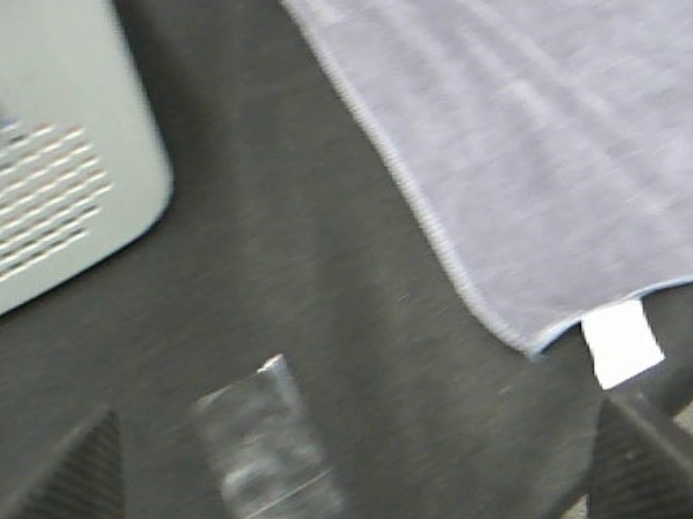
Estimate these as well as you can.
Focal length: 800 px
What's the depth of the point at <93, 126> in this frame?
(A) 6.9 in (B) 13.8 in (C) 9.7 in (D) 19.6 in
B
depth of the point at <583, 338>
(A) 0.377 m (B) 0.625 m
A
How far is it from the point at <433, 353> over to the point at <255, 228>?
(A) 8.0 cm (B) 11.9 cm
B
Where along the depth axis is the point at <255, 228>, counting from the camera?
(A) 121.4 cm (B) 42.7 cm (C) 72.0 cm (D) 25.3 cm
B
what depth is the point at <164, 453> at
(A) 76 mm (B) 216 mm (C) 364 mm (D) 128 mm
C
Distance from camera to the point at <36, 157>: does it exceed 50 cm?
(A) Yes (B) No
B
